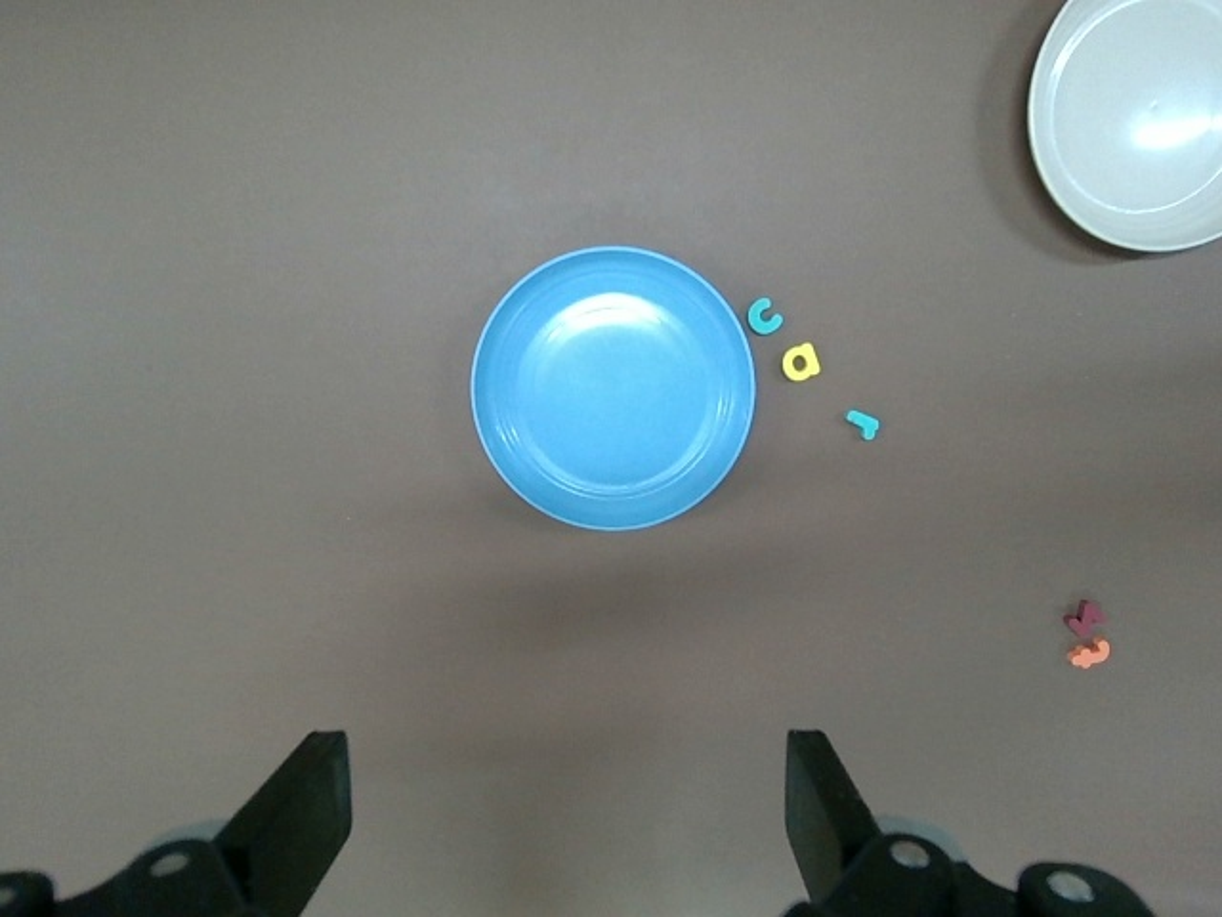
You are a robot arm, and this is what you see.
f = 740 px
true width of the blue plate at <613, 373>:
197 mm
